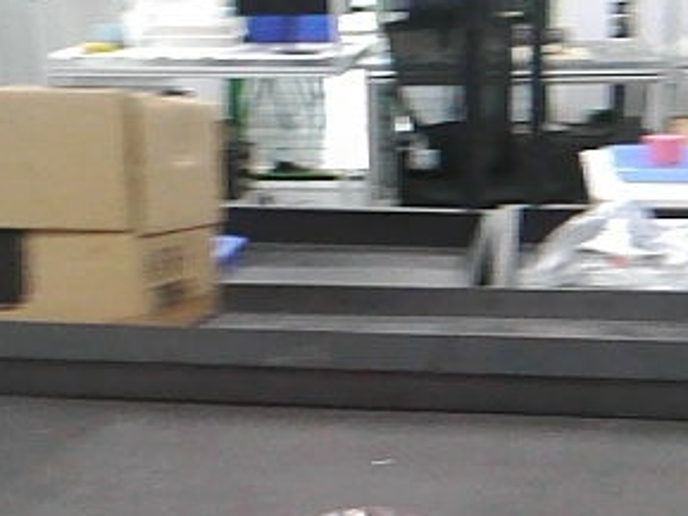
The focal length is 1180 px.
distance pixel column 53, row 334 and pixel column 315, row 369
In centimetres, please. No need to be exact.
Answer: Around 24 centimeters.
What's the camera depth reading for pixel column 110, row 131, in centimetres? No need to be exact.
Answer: I'd say 106 centimeters.
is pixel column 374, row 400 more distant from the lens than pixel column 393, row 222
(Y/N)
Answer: N
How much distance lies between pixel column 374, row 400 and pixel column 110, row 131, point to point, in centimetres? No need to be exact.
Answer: Estimated: 34 centimeters.
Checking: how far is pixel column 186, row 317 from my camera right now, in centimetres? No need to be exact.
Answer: Pixel column 186, row 317 sits about 125 centimeters away.
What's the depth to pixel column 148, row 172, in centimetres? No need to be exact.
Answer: Maybe 114 centimeters.
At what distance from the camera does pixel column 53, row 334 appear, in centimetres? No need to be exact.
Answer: Close to 109 centimeters.
